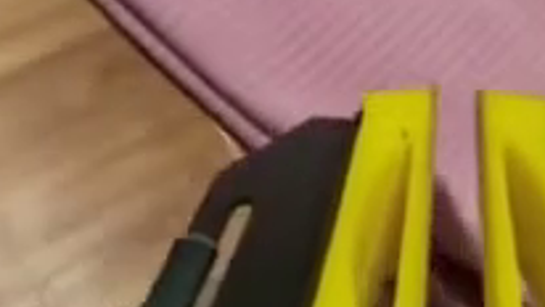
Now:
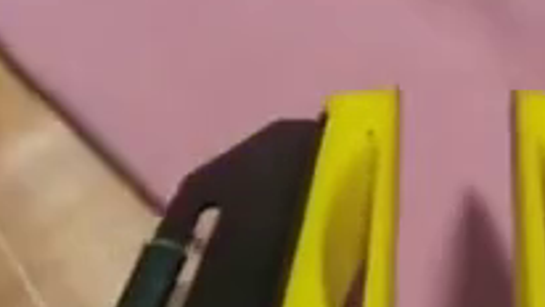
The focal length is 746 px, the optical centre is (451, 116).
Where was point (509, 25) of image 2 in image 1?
out of view
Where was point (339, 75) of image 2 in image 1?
out of view
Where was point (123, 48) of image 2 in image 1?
out of view
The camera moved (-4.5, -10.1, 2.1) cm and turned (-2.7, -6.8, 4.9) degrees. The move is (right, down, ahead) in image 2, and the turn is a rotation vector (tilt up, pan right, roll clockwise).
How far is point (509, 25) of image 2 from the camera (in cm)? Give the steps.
Same point in image 1: out of view, so can't triangulate
Depth by eye ≈ 26.5 cm
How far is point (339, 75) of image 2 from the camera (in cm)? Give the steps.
Same point in image 1: out of view, so can't triangulate
Depth by eye ≈ 24.1 cm
